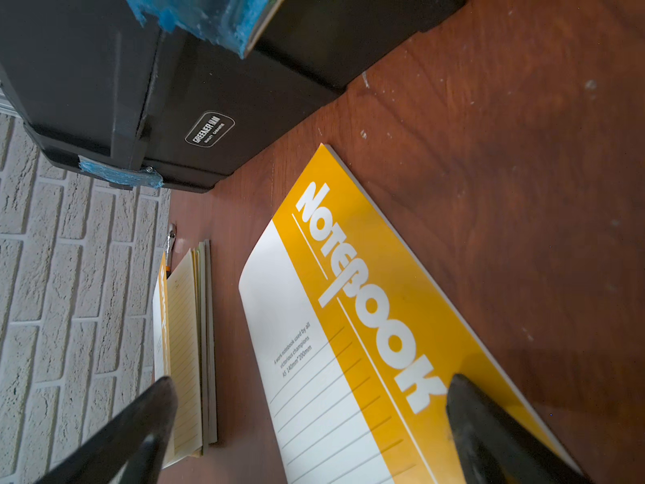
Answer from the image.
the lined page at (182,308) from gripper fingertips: 28.7 cm
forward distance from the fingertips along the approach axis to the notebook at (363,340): 3.6 cm
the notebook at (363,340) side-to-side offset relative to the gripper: 2.4 cm right
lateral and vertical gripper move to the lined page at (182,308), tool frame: 16.1 cm left, then 13.2 cm down
